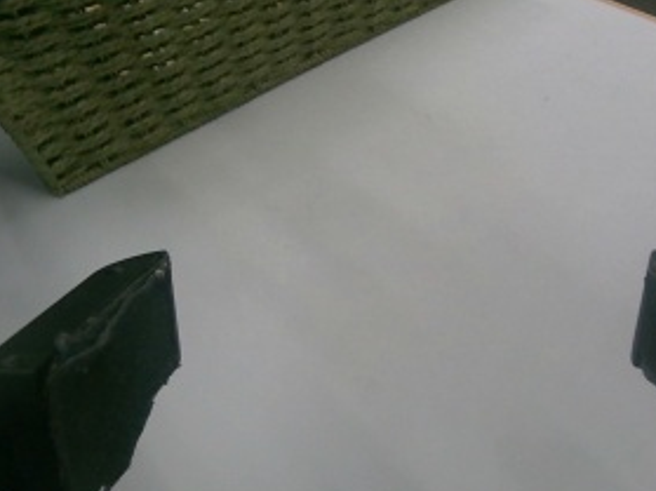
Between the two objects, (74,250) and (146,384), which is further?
(74,250)

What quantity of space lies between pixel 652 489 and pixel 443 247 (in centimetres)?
13.2

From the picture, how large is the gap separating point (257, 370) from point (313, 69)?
224mm

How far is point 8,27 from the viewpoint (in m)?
0.238

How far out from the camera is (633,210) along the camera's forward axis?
0.257 m

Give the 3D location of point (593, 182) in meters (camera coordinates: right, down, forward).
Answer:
(0.147, -0.035, 0.272)

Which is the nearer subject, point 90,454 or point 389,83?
point 90,454

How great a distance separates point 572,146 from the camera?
291 mm

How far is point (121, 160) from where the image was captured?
0.314m

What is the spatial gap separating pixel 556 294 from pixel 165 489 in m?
0.187

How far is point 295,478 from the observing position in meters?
0.199

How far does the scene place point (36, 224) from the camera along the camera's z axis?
11.64 inches

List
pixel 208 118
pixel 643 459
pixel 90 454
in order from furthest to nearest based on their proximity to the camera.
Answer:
pixel 208 118 > pixel 643 459 > pixel 90 454

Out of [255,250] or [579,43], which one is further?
[579,43]

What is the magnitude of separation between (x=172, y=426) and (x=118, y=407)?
0.158 m

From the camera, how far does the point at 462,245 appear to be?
256 millimetres

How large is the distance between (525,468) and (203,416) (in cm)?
13.1

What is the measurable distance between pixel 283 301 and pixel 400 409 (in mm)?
76

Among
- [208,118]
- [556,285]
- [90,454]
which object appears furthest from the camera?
[208,118]

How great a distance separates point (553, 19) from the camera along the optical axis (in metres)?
0.373

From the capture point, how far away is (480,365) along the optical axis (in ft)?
0.711

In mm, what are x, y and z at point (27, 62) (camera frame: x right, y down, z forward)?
(-143, -88, 252)

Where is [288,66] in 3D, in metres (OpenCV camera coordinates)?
(-0.026, -0.121, 0.347)
